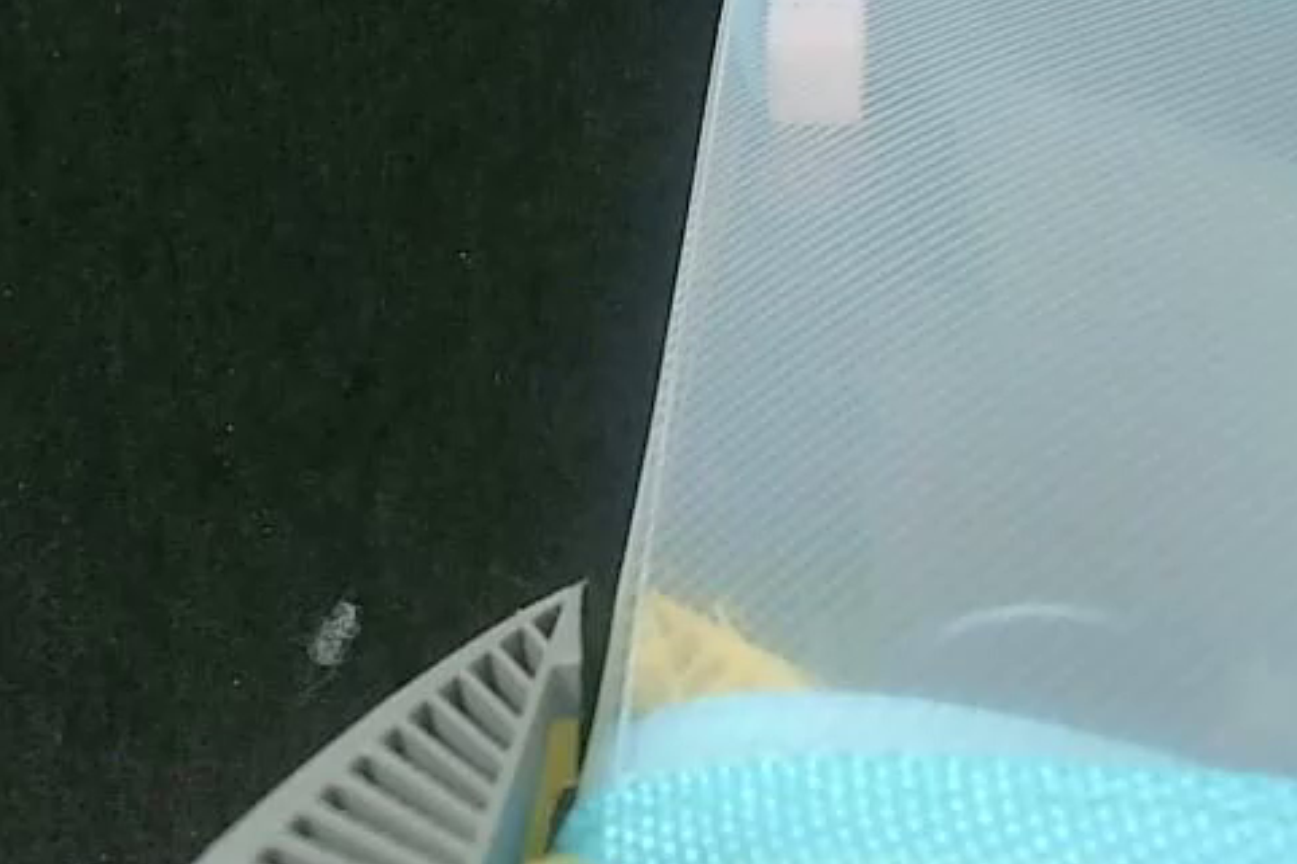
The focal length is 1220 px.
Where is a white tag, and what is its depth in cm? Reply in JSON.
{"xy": [813, 36], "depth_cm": 23.0}
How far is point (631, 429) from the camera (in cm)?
23.8
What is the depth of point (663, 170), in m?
0.24
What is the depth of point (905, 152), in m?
0.23
